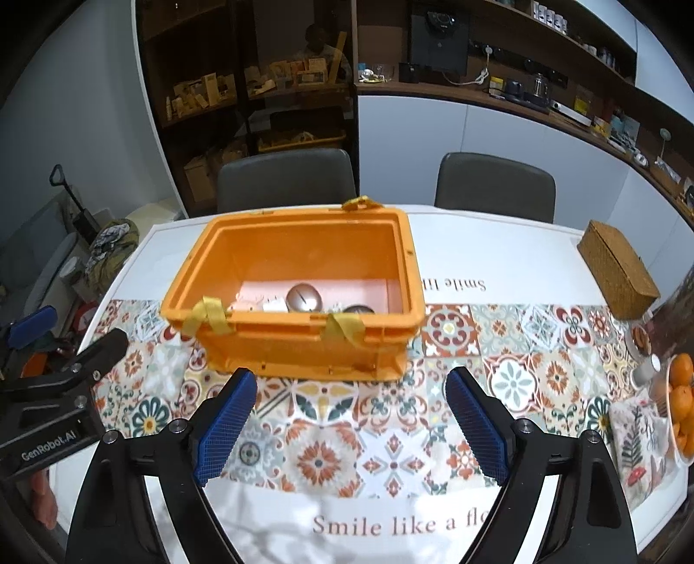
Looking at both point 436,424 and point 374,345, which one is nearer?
point 374,345

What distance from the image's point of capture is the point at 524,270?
479 mm

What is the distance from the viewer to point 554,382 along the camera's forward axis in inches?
12.74

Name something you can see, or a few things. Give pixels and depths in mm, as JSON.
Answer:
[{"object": "orange crate", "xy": [303, 343], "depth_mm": 286}, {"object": "white tablecloth", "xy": [303, 434], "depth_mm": 308}]

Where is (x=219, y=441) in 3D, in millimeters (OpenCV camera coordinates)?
(-47, 51, 77)

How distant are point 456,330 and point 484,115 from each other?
85.7 centimetres

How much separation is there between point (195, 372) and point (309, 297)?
22.1 centimetres

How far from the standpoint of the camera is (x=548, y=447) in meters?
0.06

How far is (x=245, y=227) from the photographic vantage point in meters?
0.37

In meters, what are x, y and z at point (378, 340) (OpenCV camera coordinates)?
(0.026, 0.040, 0.258)

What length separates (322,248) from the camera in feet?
1.30

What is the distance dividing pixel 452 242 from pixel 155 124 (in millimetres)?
1219

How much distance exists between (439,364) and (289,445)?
0.769 ft

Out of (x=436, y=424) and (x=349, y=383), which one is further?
(x=349, y=383)

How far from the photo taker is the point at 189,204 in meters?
1.10

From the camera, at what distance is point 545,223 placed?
1.959 ft

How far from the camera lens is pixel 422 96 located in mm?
695
